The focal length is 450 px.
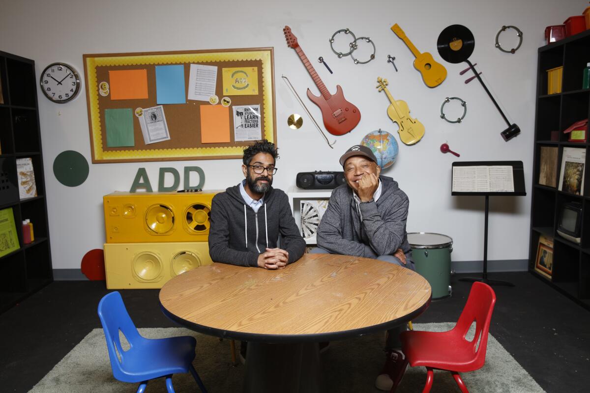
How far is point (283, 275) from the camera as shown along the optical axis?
196 cm

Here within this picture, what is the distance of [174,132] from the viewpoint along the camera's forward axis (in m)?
3.90

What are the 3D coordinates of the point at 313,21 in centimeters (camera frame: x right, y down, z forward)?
(15, -146, 377)

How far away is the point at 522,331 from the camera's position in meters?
2.85

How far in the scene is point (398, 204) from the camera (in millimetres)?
2535

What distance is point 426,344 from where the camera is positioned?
189 cm

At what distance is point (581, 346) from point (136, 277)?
322 cm

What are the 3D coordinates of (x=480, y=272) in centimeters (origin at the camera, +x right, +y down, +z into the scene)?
(165, 68, 403)

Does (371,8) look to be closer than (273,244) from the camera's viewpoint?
No

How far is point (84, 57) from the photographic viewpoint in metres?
3.82

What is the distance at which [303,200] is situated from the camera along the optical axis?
12.1ft

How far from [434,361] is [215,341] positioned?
148 centimetres

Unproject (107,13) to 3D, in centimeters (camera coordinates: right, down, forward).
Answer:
(-158, -154, 379)

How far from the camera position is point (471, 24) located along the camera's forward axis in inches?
148

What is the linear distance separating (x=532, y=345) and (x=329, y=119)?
2.22 metres

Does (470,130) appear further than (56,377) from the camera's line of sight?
Yes

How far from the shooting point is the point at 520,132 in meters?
3.88

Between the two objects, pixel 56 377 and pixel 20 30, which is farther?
pixel 20 30

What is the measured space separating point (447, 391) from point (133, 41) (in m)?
3.49

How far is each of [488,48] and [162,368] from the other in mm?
3534

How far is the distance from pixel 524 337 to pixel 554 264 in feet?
3.64
